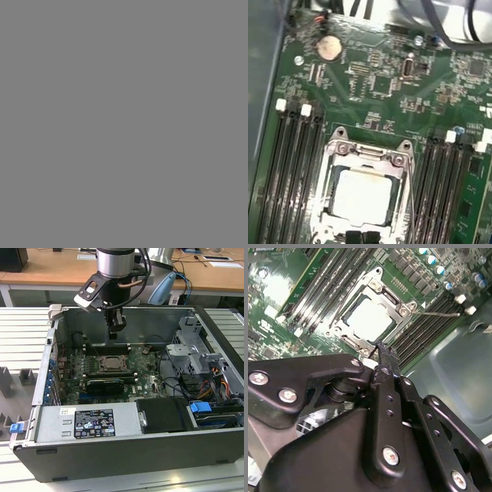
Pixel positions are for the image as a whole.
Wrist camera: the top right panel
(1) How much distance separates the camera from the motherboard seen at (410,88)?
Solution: About 26.5 cm.
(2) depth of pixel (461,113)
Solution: About 26.6 cm.
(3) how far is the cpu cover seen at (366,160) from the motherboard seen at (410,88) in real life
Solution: About 6.9 cm.
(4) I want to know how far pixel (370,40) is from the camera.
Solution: About 26.4 cm.
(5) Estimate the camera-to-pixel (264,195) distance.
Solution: About 25.4 cm.
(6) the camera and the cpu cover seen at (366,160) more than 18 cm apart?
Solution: Yes.
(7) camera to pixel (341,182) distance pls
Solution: About 25.3 cm.
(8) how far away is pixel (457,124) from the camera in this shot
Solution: About 26.6 cm.
